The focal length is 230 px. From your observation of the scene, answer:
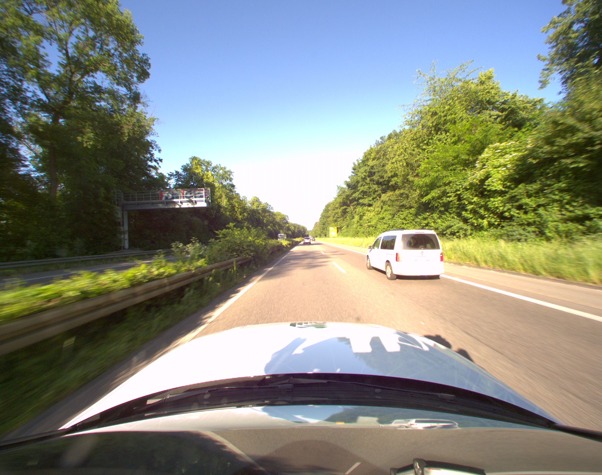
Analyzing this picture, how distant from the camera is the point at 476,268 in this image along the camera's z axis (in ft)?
36.1

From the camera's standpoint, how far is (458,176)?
17004 millimetres

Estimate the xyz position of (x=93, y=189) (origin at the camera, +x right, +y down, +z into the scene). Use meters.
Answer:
(-19.91, -4.32, 21.20)

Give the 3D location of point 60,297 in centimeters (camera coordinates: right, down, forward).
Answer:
(-300, 74, 276)

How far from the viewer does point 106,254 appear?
69.3ft

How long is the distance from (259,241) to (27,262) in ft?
46.8

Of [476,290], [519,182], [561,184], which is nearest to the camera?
[476,290]

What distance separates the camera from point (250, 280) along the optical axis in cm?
815

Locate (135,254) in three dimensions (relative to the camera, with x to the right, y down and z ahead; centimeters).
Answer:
(-1660, 180, 2195)

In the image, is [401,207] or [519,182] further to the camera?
[401,207]

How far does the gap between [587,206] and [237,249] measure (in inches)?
590

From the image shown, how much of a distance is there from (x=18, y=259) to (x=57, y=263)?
2.55 m

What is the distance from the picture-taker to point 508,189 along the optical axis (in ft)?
42.2

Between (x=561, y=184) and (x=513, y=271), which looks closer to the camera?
(x=513, y=271)

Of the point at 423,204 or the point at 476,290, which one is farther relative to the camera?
the point at 423,204

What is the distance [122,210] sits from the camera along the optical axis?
23367 mm

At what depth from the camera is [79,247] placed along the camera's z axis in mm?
19148

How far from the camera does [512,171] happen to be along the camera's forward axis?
12111mm

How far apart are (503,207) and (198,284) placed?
16528 millimetres

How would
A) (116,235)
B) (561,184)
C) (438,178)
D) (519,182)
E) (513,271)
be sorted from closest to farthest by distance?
(513,271), (561,184), (519,182), (438,178), (116,235)

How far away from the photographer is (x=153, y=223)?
27.4 meters

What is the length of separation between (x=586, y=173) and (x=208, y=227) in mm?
44717

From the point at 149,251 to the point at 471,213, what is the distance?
29645 mm
